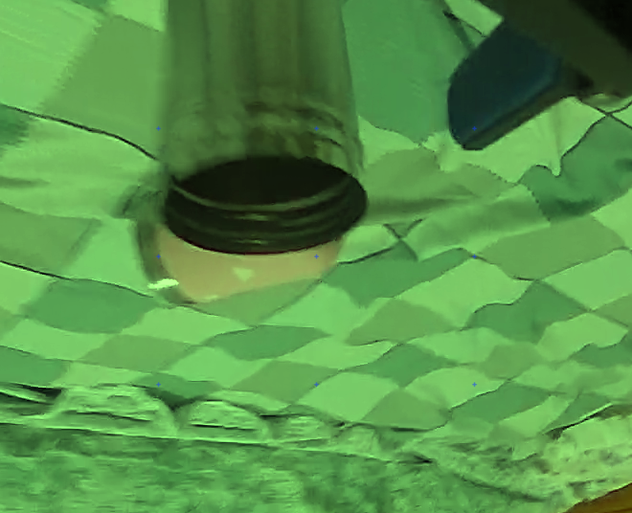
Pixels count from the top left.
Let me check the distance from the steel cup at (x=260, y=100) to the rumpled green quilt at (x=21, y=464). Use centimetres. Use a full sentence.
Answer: The distance from the steel cup at (x=260, y=100) to the rumpled green quilt at (x=21, y=464) is 83.9cm.
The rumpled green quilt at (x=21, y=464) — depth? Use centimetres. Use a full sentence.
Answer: Looking through the camera, the rumpled green quilt at (x=21, y=464) is about 87.1cm away.
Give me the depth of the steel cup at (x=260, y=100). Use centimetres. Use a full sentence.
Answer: Looking through the camera, the steel cup at (x=260, y=100) is about 19.5cm away.
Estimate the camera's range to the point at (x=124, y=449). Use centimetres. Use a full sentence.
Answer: The distance between the camera and the point at (x=124, y=449) comes out to 93.8cm.
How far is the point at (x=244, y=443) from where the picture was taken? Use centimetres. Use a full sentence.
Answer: The z-distance from the camera to the point at (x=244, y=443) is 103.4cm.
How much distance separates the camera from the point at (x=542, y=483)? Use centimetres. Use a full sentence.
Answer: The distance between the camera and the point at (x=542, y=483) comes out to 122.0cm.
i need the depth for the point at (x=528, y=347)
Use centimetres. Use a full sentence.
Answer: The point at (x=528, y=347) has a depth from the camera of 77.5cm.
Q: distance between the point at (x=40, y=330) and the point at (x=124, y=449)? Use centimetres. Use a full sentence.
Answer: The estimated distance from the point at (x=124, y=449) to the point at (x=40, y=330) is 33.6cm.
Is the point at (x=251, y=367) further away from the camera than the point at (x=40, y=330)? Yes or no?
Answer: Yes
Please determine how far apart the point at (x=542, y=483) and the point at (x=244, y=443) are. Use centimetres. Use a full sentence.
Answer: The segment joining the point at (x=542, y=483) and the point at (x=244, y=443) has a length of 57.7cm.
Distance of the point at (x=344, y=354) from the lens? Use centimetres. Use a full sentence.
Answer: The distance from the camera to the point at (x=344, y=354) is 77.3cm.
